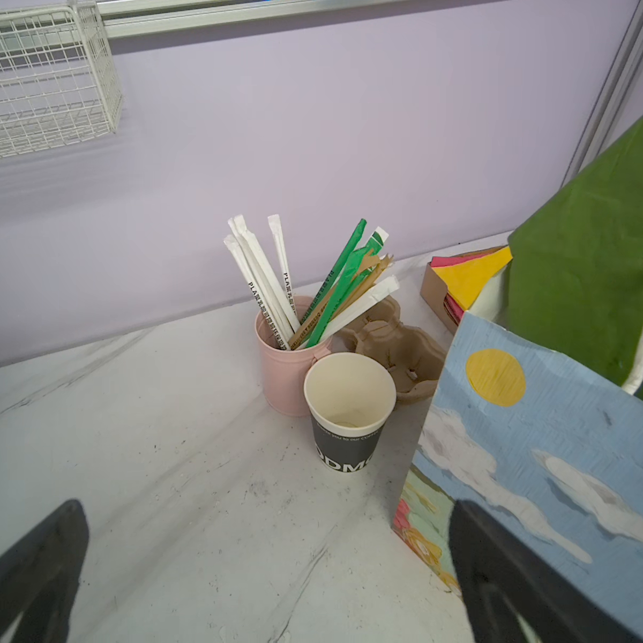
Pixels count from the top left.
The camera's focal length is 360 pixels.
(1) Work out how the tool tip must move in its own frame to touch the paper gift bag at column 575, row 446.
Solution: Right by 14.3 cm; down by 3.9 cm; forward by 6.2 cm.
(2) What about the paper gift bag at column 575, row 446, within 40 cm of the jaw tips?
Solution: Yes.
